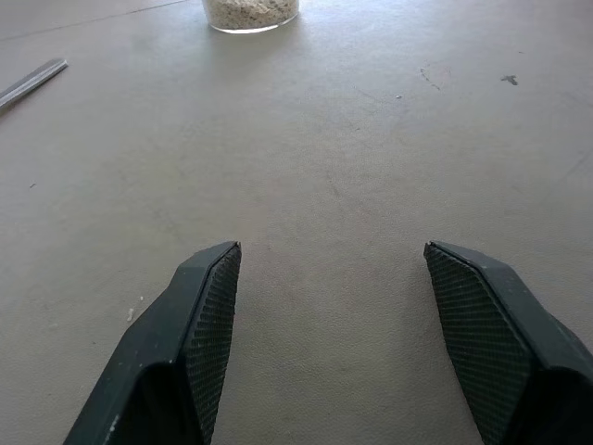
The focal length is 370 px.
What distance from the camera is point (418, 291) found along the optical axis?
102mm

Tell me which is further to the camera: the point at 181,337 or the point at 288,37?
the point at 288,37

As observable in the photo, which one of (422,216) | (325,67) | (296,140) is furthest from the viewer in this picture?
(325,67)

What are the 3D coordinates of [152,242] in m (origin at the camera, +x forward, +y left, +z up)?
(0.121, 0.047, -0.006)

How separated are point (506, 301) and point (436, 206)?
0.185 ft

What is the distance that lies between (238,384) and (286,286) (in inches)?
1.14

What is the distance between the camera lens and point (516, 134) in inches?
5.51

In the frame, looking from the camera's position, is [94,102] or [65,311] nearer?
[65,311]

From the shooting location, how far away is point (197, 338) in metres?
0.07

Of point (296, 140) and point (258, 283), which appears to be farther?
point (296, 140)

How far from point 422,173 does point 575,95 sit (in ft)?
0.27

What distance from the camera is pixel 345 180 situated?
0.13 meters

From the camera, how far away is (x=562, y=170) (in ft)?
0.41

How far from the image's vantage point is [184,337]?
0.203 ft

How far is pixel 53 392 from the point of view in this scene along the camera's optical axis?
91 millimetres

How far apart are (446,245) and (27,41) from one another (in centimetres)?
29.4

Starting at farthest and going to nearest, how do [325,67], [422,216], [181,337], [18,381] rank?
[325,67] → [422,216] → [18,381] → [181,337]

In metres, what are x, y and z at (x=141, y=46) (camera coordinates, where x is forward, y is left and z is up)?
(0.227, 0.096, 0.110)

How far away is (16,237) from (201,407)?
10.4 cm

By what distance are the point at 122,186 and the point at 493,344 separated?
0.426 ft

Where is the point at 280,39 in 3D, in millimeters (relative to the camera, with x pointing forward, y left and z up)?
(215, 10, 108)

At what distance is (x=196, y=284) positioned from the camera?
74 mm

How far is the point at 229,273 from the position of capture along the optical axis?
9.5 cm
